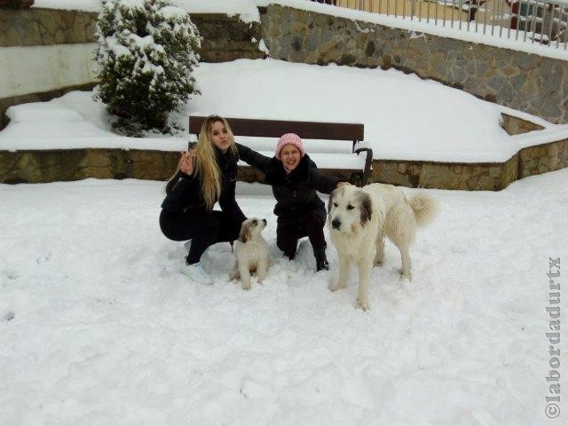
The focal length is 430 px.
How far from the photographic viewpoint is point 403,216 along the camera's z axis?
3812mm

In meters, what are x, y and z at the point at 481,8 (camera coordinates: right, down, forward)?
(4.48, -4.64, 9.82)

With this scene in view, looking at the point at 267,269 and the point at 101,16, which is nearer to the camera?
the point at 267,269

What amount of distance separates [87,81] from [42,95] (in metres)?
1.07

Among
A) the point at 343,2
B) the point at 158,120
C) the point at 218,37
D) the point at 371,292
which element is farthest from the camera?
the point at 343,2

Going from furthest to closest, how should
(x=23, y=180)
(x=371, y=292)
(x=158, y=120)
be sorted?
(x=158, y=120)
(x=23, y=180)
(x=371, y=292)

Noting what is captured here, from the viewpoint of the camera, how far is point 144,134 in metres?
7.08

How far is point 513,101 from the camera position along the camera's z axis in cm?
905

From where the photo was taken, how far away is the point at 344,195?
321 cm

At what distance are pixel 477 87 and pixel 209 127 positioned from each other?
24.3 ft

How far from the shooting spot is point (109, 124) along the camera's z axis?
7242mm

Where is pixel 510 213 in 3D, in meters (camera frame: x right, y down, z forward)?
(2.95, 0.01, 5.63)

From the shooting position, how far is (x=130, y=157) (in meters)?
6.07

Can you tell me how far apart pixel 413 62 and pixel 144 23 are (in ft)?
18.4

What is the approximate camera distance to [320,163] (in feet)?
19.3

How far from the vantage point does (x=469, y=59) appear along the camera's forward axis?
9.04 meters

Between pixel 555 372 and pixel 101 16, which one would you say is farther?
pixel 101 16

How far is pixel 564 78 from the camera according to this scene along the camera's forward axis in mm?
8719

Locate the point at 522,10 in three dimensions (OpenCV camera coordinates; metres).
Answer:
(6.71, -5.71, 12.20)

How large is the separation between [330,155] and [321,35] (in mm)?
4478

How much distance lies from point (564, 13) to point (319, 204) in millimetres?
8389

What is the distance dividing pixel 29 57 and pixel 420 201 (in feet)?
21.7
